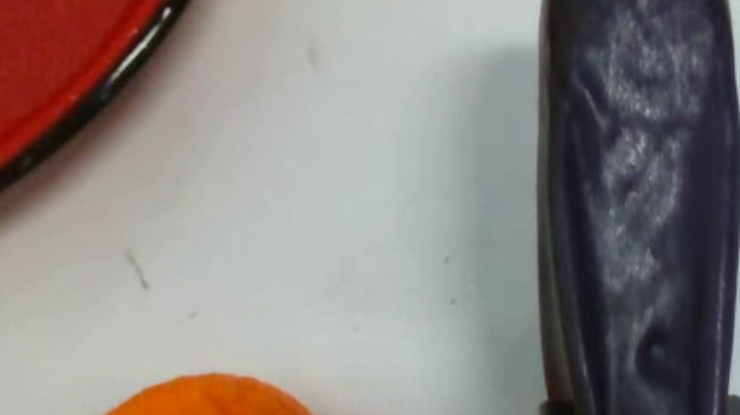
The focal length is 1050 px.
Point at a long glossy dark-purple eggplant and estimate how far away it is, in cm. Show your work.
Location: (640, 172)
Edges: (541, 273), (735, 271)
Apparent span = √((735 - 541)² + (273 - 271)²) = 194 px
Actual span ≈ 3.4 cm
Distance = focal length × actual span / apparent span = 1050 × 3.4 / 194 = 18.4 cm
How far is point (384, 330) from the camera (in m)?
0.243
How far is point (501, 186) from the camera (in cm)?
24.9
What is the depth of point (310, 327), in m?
0.244
